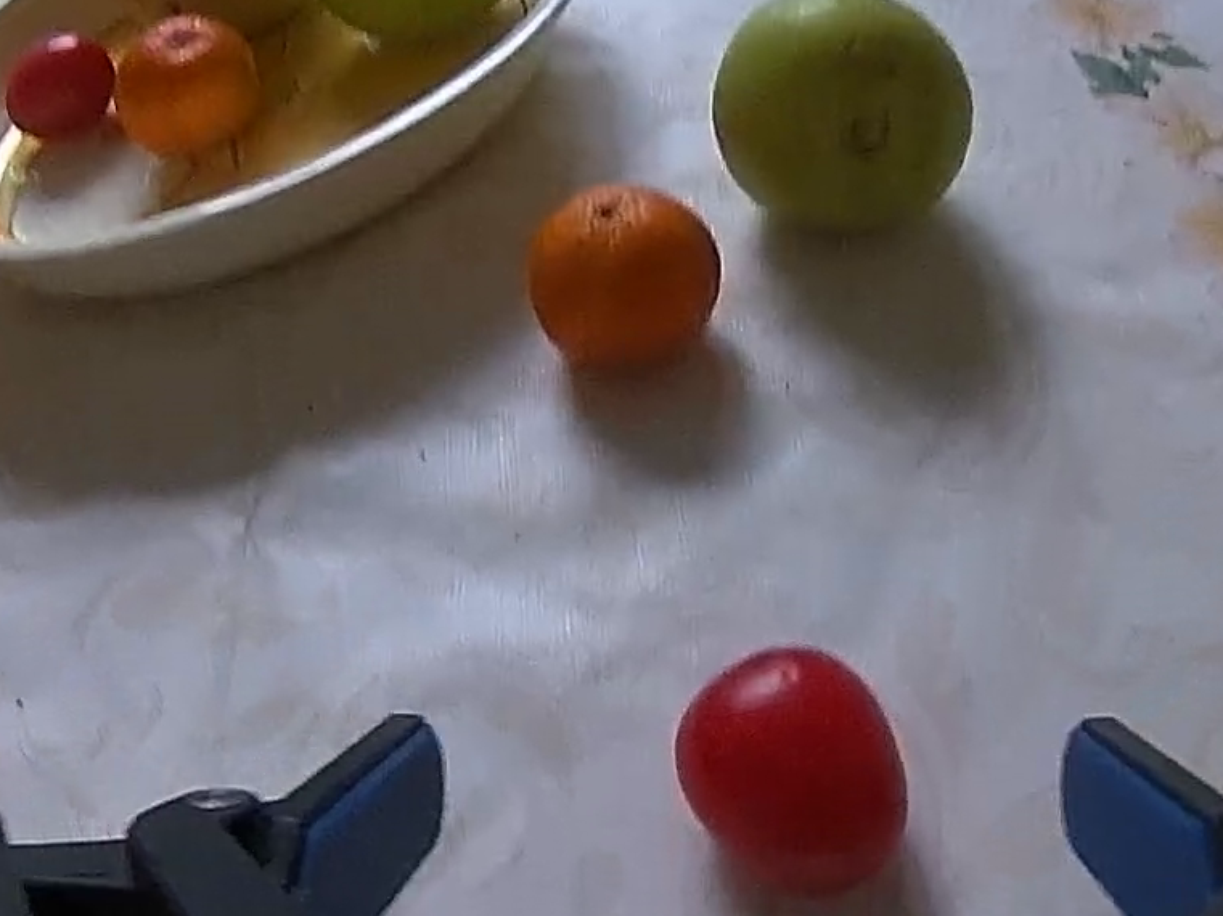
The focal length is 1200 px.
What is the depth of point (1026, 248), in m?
0.245
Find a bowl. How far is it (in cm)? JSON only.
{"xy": [0, 185], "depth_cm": 27.7}
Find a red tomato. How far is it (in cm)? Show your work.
Location: (786, 757)
Edge pixels: (708, 827), (887, 720)
Span in the image = √((887 - 708)² + (827 - 720)²) = 209 px
True span ≈ 2.5 cm
Distance from the camera = focal length · true span / span in the image = 1200 · 2.5 / 209 = 14.4 cm
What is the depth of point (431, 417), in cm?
22.4
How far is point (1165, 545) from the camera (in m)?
0.197
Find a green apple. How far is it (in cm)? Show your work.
Location: (839, 97)
Edge pixels: (714, 106), (971, 106)
Span in the image = 971 - 714 = 257 px
True span ≈ 5.1 cm
Distance from the camera = focal length · true span / span in the image = 1200 · 5.1 / 257 = 23.8 cm
